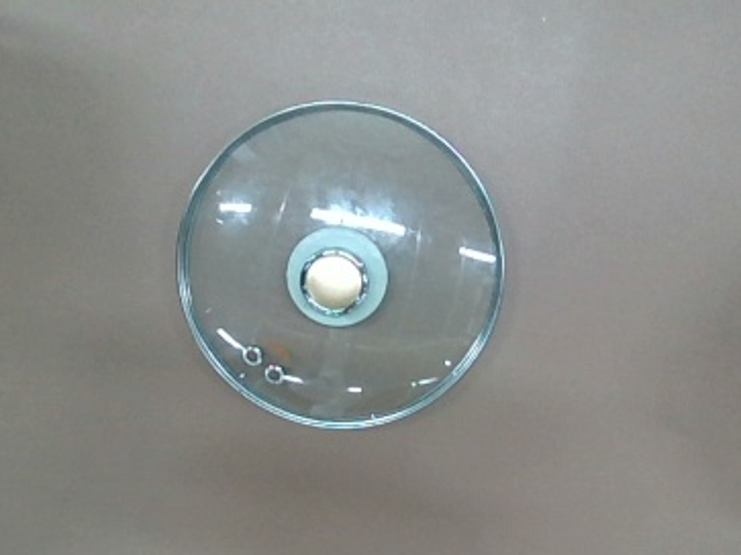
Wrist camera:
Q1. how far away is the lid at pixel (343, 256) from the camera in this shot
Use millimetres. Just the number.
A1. 537

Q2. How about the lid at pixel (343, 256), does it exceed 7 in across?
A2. yes

